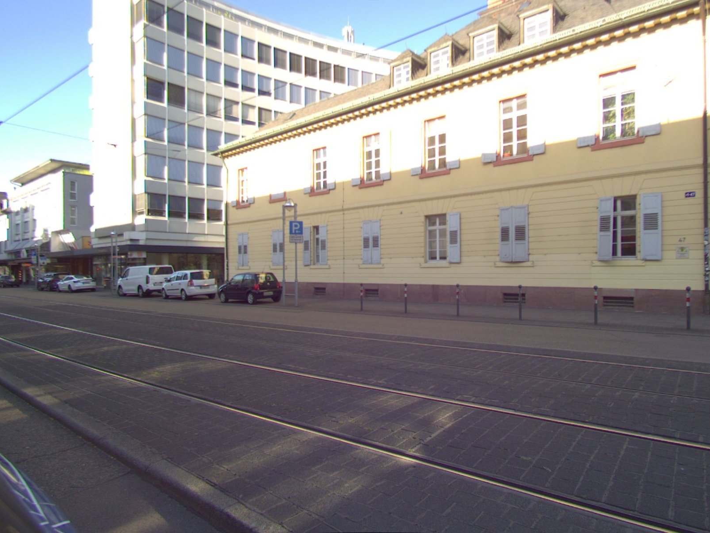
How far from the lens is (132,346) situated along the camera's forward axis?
28.9 ft

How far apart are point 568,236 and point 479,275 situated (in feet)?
11.8

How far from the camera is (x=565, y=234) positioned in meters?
15.0

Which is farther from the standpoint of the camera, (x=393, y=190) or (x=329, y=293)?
(x=329, y=293)

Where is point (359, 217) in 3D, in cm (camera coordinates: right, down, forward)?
(24, -230, 2144)

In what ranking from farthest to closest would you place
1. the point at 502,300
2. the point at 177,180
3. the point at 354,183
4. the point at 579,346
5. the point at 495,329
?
the point at 177,180, the point at 354,183, the point at 502,300, the point at 495,329, the point at 579,346

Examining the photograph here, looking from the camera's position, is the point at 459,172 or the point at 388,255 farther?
the point at 388,255

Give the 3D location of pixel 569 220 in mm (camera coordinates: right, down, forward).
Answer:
(7411, -1534, 14978)

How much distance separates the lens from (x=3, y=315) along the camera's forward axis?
16.8 m

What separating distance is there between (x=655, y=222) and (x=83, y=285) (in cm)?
3969

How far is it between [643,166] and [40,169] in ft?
217

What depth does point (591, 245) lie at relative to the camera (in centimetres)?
1450

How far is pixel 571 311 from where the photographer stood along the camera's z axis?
46.9ft

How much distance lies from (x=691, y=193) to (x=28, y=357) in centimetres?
1666

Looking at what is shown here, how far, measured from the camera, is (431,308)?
16.5 meters

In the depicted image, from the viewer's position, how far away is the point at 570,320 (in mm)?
12279

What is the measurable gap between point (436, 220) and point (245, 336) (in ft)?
36.7

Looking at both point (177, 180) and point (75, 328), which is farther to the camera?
point (177, 180)

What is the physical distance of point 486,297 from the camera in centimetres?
1702

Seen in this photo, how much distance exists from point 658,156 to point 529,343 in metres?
8.75

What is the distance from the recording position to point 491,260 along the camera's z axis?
16918 mm

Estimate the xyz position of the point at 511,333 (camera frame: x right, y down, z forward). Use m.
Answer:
(3.68, 1.54, 10.26)

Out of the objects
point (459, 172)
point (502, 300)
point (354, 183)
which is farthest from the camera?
point (354, 183)
